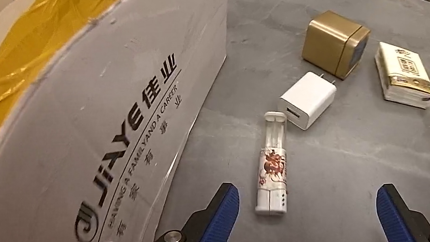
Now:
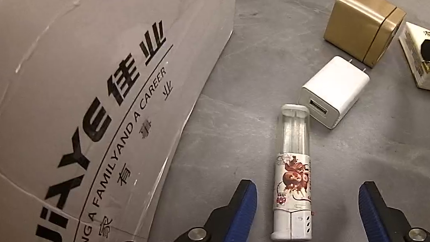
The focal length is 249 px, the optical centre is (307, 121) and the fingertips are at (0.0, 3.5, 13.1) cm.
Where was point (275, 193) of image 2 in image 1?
[258, 177]
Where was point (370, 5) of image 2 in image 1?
[337, 27]
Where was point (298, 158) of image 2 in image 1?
[276, 151]
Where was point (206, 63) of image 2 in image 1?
[206, 83]
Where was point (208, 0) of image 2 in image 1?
[204, 35]
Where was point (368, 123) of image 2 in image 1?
[337, 124]
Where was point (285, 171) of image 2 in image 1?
[266, 161]
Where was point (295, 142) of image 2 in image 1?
[274, 140]
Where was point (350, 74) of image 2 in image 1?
[320, 86]
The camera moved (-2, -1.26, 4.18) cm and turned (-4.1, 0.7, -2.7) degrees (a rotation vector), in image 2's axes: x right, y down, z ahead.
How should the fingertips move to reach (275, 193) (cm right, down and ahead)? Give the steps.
In image 1: (258, 177)
Lens distortion: small
Corrected for the turn = (258, 177) rotated by (4.1, -0.7, 2.7) degrees = (253, 156)
Disparity in y = 156 - 193 = -37 px
Pixels from centre = 156 - 121 = 35 px
Depth = (focal length · move down - pixels from centre · move ahead) / disparity = (249 · (-1.26) - 35 · 4.18) / (-37) = (-313.74 - 146.3) / (-37) = -460.04 / (-37) = 12.4 cm
Right of the camera = (x - centre x) · depth / focal length = (275 - 307) · 12.4 / 249 = -1.6 cm
Down from the camera = (y - centre y) · depth / focal length = (193 - 121) · 12.4 / 249 = 3.6 cm
From the fingertips = (right, down, depth) - fingertips = (-1.6, 3.6, 12.4) - (0.0, 3.5, 13.1) = (-1.6, 0.1, -0.7) cm
Between the fingers? yes
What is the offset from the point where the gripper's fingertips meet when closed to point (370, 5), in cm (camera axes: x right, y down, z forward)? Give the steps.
In image 1: (337, 27)
Lens distortion: too large to triangulate
Estimated depth ≈ 17.9 cm
Right of the camera ≈ 5.1 cm
Down from the camera ≈ -9.3 cm
From the fingertips = (right, down, depth) - fingertips = (5.1, -9.3, 17.9) - (0.0, 3.5, 13.1) = (5.1, -12.8, 4.8) cm
Between the fingers? no
